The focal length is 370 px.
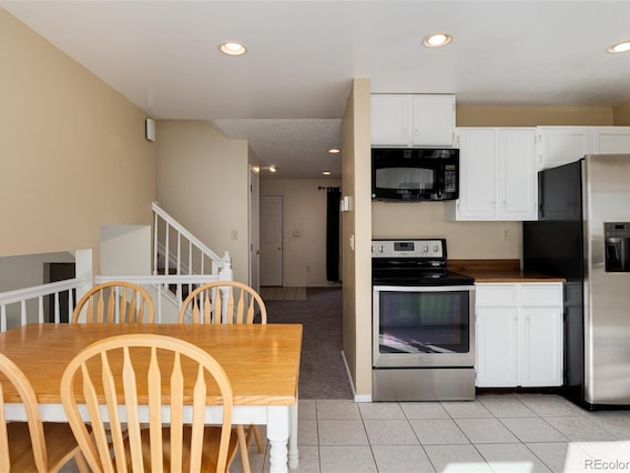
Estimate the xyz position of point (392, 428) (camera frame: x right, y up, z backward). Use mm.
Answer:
(479, -1197, -2345)

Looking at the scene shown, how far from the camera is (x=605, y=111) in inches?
134

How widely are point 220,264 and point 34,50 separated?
2.06 meters

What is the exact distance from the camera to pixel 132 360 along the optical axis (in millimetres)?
1410

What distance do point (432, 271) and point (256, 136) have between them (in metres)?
2.69

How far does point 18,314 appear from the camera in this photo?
3895 millimetres

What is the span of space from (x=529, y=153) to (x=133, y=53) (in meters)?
3.01

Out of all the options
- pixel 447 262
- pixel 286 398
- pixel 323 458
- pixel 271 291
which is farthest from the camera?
pixel 271 291

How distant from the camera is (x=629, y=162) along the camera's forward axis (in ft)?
8.35

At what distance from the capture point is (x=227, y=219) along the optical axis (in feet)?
15.3

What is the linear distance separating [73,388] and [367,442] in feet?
5.36

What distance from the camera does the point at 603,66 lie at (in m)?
2.55

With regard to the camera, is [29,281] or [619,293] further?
[29,281]

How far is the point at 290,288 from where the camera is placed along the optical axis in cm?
779

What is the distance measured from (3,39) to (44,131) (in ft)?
1.61

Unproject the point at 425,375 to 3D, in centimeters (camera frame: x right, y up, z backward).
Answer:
(79, -100, -269)

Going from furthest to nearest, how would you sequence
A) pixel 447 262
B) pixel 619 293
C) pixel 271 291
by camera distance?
pixel 271 291
pixel 447 262
pixel 619 293

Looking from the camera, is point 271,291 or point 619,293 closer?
point 619,293

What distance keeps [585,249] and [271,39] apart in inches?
96.5

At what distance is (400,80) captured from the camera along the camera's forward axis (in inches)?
107

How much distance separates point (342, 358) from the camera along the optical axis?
3644 millimetres

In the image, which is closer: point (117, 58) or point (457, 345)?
point (117, 58)

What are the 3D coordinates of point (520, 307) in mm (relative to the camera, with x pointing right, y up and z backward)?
(1522, -523, -2818)
